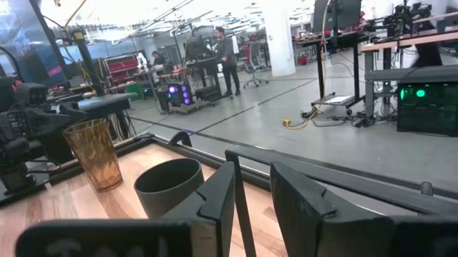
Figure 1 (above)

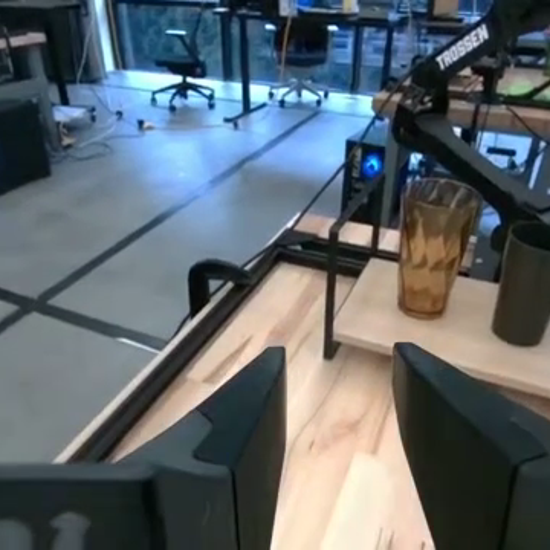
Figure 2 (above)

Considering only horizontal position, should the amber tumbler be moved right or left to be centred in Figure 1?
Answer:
Right.
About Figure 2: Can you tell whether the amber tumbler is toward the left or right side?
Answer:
Right.
